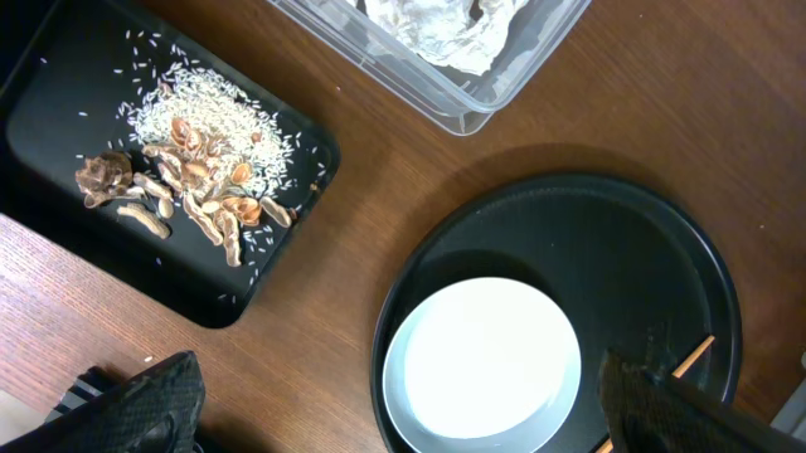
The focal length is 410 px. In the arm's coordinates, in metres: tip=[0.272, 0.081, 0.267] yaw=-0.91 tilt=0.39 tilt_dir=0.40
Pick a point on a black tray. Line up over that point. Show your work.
Black tray: at (59, 86)
Going straight down, the gripper lands at: (371, 239)
Offset right in the image ≈ -0.253 m
Offset up in the image ≈ 0.126 m
Image right, in the arm's axes = (cos(yaw), sin(yaw)) = (cos(-0.91), sin(-0.91)) = (0.614, -0.790)
Image up, in the arm's axes = (-sin(yaw), cos(yaw)) = (0.790, 0.614)
Move = offset right × image right + offset up × image up = -0.253 × (0.614, -0.790) + 0.126 × (0.790, 0.614) = (-0.056, 0.277) m
Target = tip + move = (0.272, 0.081) + (-0.056, 0.277) = (0.216, 0.358) m
Distance to move = √((-0.056)² + 0.277²) = 0.283 m
Lined up to begin with (within 0.02 m)? 0.283 ≥ 0.02, so no
